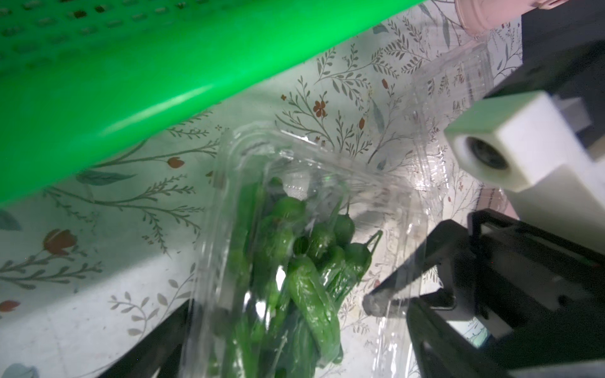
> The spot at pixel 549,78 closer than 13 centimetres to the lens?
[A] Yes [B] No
A
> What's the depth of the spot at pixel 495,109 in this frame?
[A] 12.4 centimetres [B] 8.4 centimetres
B
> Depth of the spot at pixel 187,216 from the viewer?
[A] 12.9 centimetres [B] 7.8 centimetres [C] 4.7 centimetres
A
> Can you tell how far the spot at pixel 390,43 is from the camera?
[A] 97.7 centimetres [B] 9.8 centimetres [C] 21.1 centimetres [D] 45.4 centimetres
C
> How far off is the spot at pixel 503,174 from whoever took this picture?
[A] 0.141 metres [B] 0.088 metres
B
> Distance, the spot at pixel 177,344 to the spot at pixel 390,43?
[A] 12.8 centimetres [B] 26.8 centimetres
B
